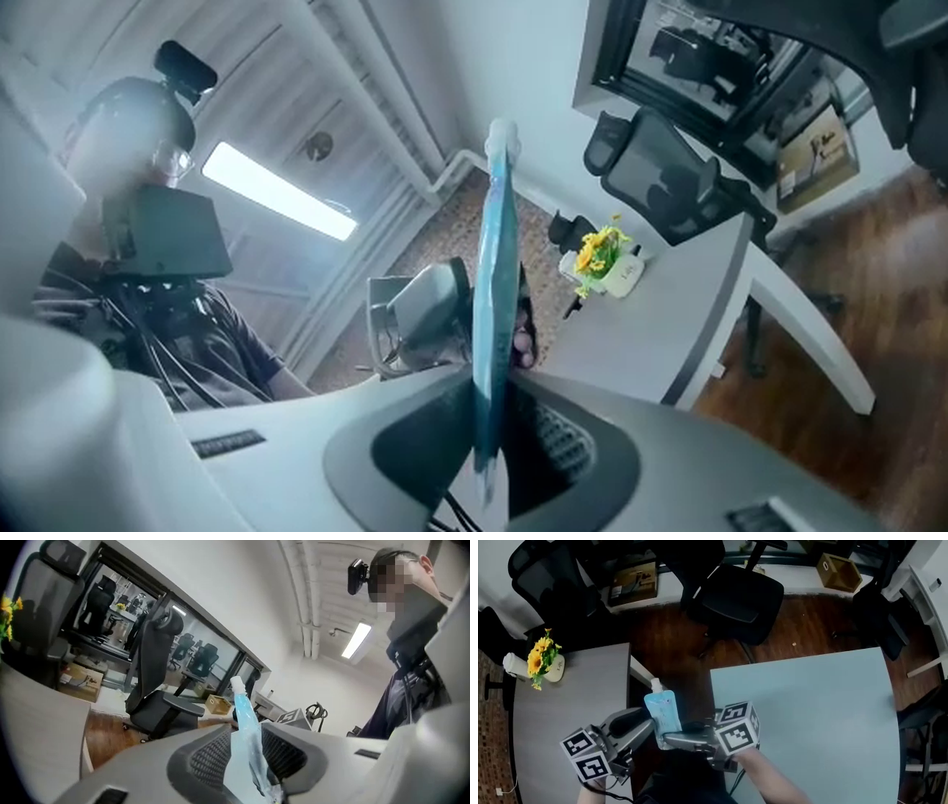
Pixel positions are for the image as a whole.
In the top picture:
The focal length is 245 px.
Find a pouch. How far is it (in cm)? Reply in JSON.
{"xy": [491, 296], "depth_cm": 8.5}
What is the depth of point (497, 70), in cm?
141.7
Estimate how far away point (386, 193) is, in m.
2.649
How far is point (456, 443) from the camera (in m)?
0.081
